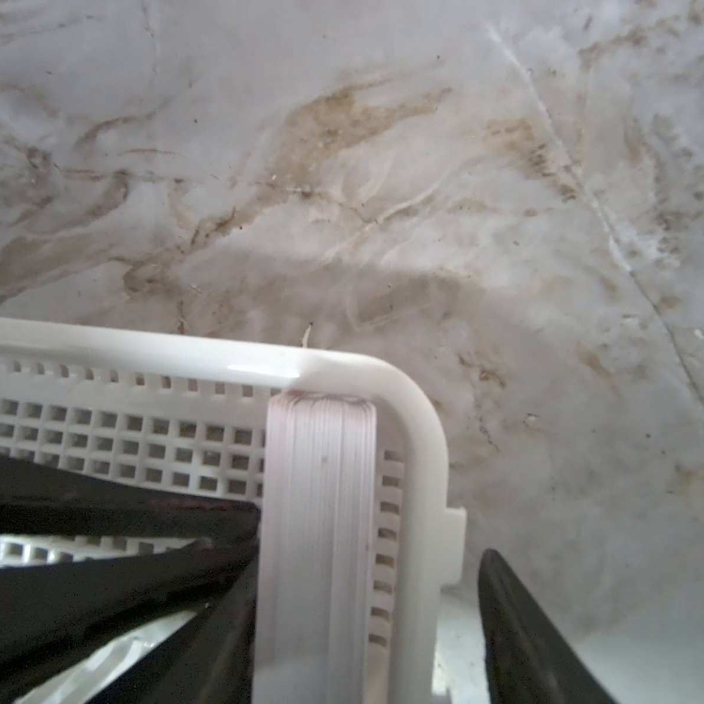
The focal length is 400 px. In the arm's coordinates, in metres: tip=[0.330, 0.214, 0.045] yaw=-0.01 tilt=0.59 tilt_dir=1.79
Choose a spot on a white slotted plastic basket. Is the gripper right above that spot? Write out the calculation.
White slotted plastic basket: pixel (1, 399)
Spot straight below the gripper: (373, 575)
Error right in the image ≈ -0.130 m
Error up in the image ≈ 0.039 m
Image right, in the arm's axes = (cos(yaw), sin(yaw)) = (cos(-0.01), sin(-0.01)) = (1.000, -0.010)
Image up, in the arm's axes = (-sin(yaw), cos(yaw)) = (0.010, 1.000)
Move = error right × image right + error up × image up = -0.130 × (1.000, -0.010) + 0.039 × (0.010, 1.000) = (-0.130, 0.040) m
Target = tip + move = (0.330, 0.214) + (-0.130, 0.040) = (0.200, 0.254) m
Length of the move = √((-0.130)² + 0.040²) = 0.136 m
Lined up (within 0.02 m)? 0.136 ≥ 0.02, so no
